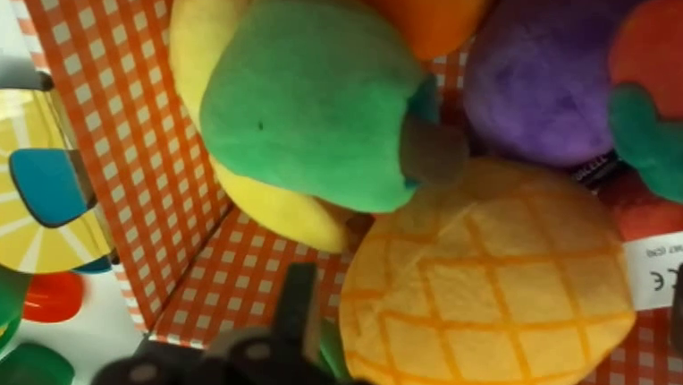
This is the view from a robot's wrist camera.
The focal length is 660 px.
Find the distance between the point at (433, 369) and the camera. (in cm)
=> about 19.2 centimetres
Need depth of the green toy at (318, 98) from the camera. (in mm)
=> about 173 millimetres
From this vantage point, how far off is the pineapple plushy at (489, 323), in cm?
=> about 18.6 centimetres
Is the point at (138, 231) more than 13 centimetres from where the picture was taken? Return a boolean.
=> true
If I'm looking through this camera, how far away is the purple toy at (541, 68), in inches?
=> about 7.7 inches
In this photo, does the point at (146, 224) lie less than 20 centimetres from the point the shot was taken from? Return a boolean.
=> false
